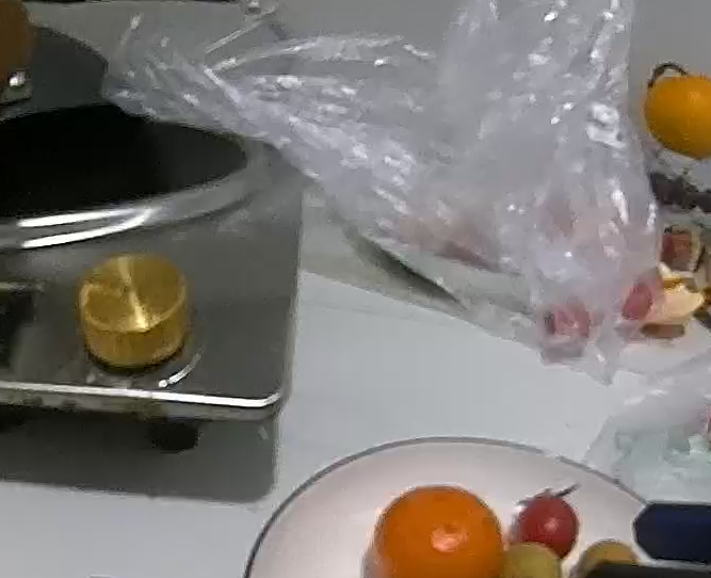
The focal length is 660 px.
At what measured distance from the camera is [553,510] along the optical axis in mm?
231

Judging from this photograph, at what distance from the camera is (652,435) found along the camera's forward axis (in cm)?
32.3

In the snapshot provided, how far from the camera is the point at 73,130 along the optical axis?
363 millimetres

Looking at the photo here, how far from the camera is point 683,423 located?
32.9cm

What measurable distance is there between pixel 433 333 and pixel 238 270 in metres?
0.177

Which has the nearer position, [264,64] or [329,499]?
[329,499]

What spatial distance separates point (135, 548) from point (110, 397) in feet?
0.207

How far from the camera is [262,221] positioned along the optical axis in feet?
1.081

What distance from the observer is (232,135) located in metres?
0.412

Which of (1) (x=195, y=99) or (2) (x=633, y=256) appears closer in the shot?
(1) (x=195, y=99)

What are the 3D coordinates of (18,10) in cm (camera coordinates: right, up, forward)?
(-9.1, 8.4, 15.6)

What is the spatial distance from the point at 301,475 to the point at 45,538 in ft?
0.374

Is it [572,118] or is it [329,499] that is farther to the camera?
[572,118]

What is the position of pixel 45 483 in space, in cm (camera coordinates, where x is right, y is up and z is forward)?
(-13.3, -7.9, 24.7)

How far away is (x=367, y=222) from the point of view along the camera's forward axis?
1.420ft

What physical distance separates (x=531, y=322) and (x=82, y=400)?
300mm

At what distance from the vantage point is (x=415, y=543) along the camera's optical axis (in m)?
0.193
